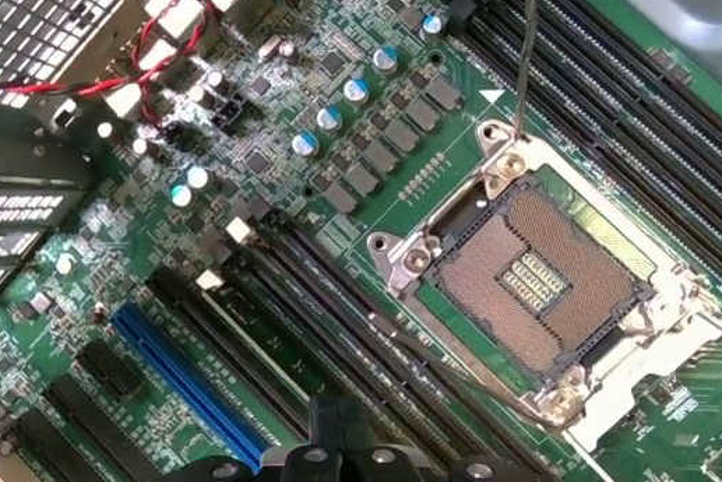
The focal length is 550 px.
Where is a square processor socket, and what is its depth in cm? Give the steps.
Location: (527, 273)
Edges: (476, 221), (598, 340)
Span in pixels = √((598 - 476)² + (340 - 221)²) = 170 px
Physical span ≈ 5.8 cm
Distance = focal length × physical span / span in pixels = 550 × 5.8 / 170 = 18.8 cm
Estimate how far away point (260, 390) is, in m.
0.20
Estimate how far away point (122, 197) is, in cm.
21.7
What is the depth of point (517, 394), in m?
0.19
